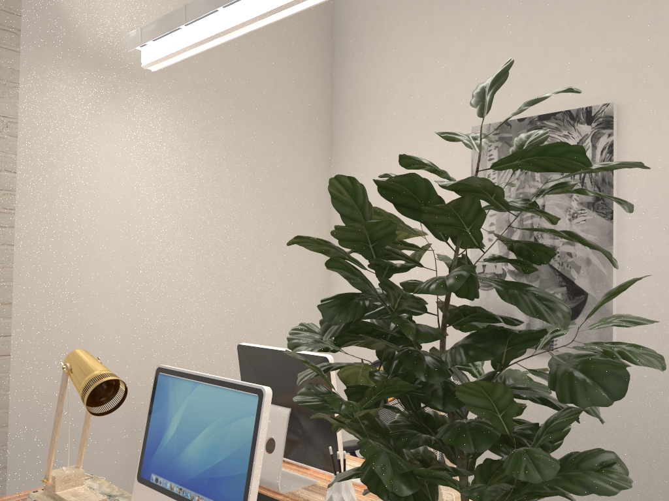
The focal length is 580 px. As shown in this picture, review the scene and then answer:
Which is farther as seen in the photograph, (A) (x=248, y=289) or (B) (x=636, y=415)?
(A) (x=248, y=289)

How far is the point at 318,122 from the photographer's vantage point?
384cm

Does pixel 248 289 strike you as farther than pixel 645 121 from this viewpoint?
Yes

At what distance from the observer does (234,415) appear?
143 cm

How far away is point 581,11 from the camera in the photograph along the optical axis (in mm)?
2851

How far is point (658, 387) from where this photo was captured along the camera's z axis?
8.45ft

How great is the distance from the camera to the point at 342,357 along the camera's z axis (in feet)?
12.5

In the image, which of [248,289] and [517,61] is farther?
[248,289]

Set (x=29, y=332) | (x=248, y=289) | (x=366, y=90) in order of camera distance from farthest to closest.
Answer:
(x=366, y=90), (x=248, y=289), (x=29, y=332)

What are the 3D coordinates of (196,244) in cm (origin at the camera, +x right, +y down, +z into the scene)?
(-74, -8, 312)

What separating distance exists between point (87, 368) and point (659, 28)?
9.02 feet

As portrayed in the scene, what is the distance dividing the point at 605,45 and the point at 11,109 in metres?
2.70

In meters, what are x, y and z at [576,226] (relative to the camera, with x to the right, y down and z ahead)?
(1.16, -0.16, 2.79)

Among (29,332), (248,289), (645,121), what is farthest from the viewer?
(248,289)

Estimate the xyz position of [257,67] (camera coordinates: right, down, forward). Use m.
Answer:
(-0.46, -1.14, 3.44)

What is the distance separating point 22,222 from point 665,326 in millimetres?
2831

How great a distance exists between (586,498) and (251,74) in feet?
9.44

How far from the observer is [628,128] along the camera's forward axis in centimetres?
269

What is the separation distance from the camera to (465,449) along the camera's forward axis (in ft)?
2.22

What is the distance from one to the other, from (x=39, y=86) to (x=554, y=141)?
2406mm

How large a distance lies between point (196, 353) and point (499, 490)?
272cm

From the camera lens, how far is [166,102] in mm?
2986

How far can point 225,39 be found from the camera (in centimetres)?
222
